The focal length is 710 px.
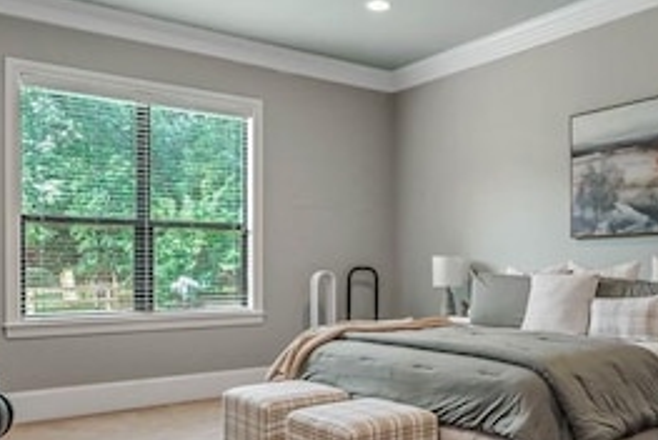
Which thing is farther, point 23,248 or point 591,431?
point 23,248

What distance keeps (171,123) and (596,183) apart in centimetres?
332

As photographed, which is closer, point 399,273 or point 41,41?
point 41,41

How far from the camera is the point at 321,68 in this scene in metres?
6.58

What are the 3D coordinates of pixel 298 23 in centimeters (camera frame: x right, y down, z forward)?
(-20, -150, 565)

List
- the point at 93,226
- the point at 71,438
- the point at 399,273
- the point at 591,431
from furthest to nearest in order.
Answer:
the point at 399,273
the point at 93,226
the point at 71,438
the point at 591,431

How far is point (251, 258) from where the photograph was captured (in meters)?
6.19

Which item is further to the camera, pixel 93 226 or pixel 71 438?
pixel 93 226

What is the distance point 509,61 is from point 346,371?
3.28m

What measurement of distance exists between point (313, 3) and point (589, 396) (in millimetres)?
3492

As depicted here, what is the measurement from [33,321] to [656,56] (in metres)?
4.63

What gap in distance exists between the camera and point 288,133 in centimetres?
641

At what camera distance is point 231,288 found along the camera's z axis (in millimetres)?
6155

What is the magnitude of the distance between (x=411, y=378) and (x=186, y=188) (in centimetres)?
328

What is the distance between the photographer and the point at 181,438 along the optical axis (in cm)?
448

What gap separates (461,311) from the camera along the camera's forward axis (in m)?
5.91

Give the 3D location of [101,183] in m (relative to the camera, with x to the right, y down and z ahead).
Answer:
(-1.66, -0.25, 5.57)

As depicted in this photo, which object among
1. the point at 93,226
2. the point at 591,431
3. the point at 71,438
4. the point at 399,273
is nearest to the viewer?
the point at 591,431

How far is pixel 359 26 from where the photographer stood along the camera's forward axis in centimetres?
566

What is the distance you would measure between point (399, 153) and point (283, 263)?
1.62 metres

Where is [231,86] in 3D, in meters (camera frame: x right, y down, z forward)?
(-0.77, -1.10, 6.14)

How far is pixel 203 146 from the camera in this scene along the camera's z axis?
238 inches

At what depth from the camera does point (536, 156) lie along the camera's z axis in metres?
5.45
